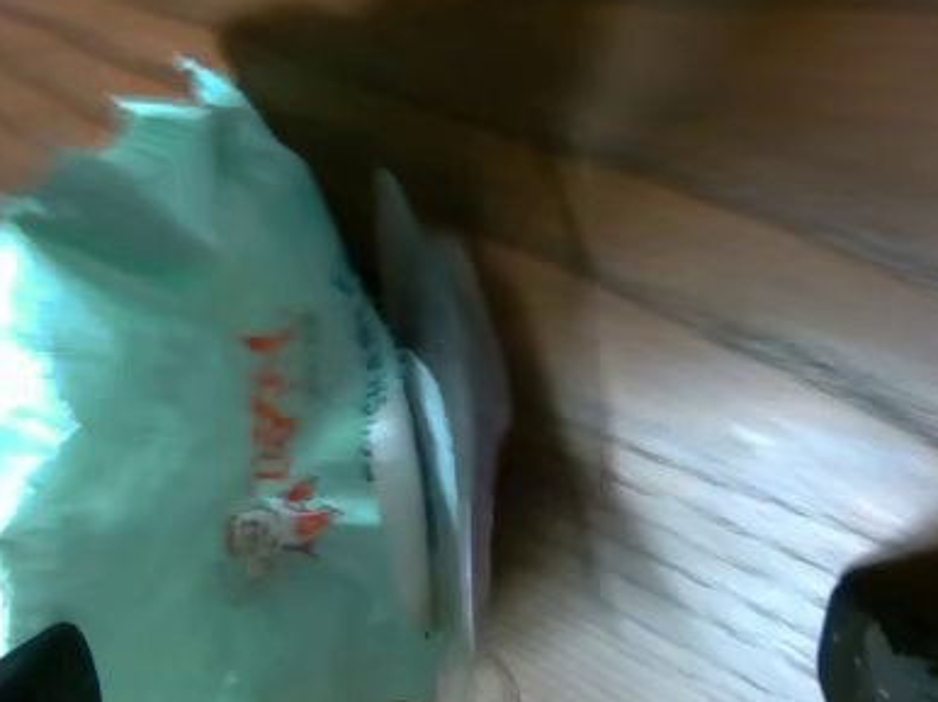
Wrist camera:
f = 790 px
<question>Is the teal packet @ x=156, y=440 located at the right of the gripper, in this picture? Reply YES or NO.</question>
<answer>NO</answer>
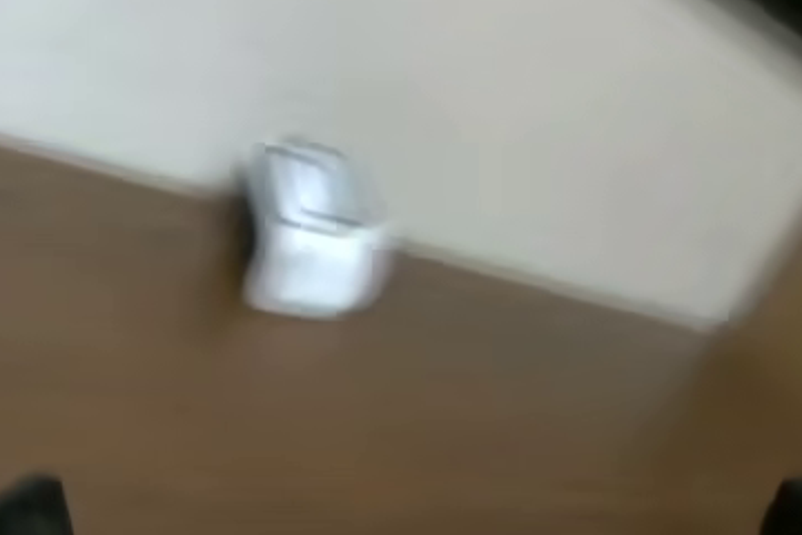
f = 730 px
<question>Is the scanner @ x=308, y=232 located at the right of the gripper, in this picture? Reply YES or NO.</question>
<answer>NO</answer>
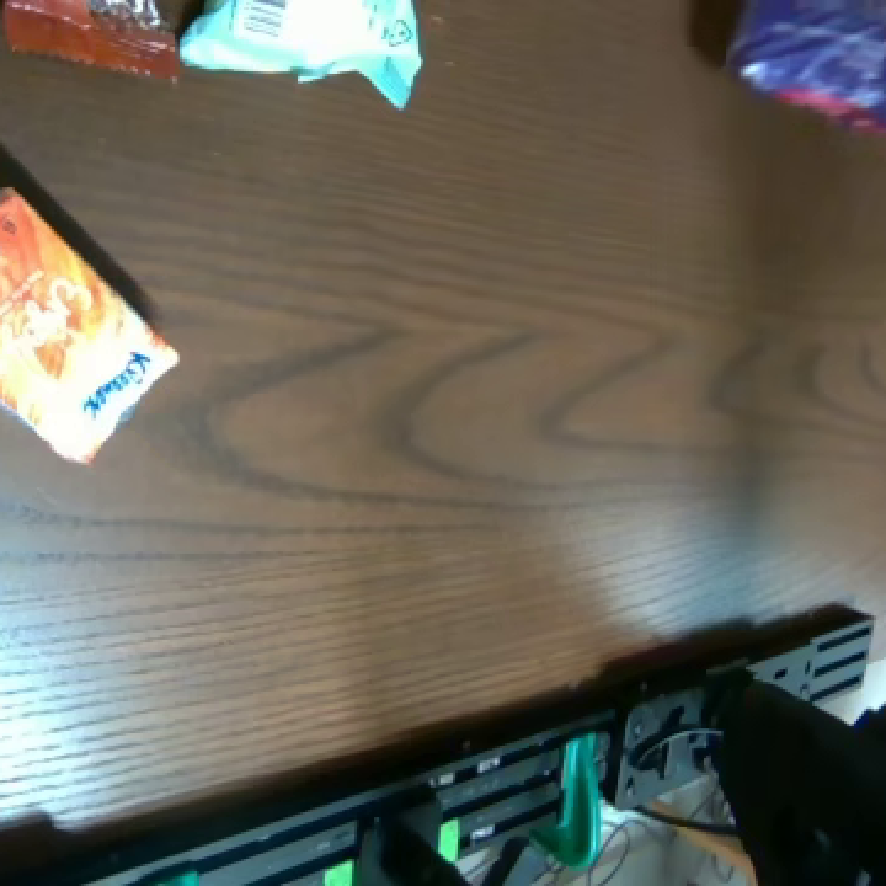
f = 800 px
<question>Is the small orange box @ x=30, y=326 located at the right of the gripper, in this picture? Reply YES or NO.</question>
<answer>NO</answer>
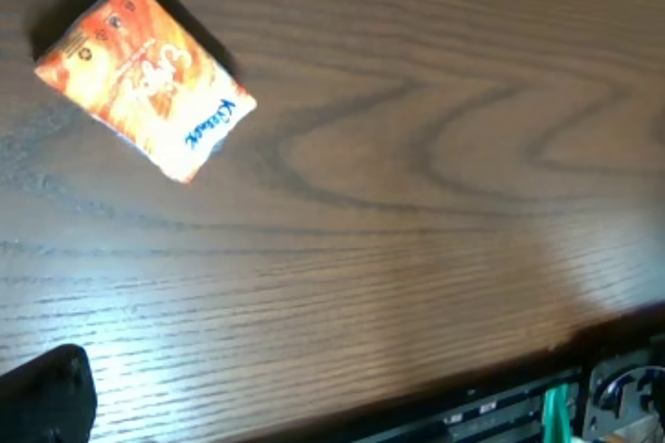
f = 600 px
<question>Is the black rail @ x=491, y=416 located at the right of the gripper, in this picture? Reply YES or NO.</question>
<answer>YES</answer>
